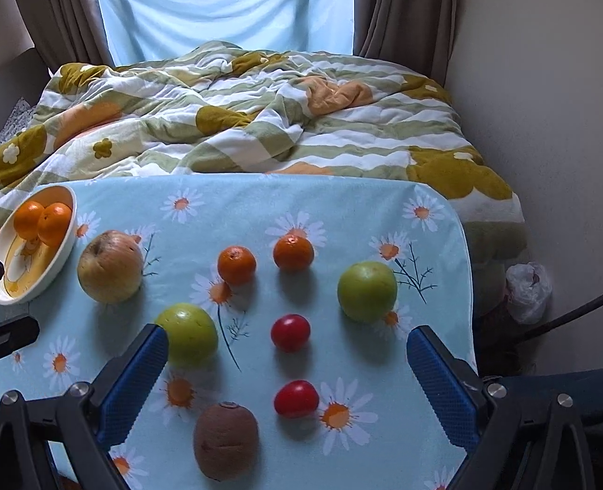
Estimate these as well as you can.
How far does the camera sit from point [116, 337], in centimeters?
23.5 centimeters
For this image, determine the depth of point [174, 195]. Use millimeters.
337 millimeters
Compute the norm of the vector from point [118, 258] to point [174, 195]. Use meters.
0.138 meters
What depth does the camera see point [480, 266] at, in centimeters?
48.0 centimeters
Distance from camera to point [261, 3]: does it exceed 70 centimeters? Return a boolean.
true
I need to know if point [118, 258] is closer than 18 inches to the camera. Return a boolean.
true
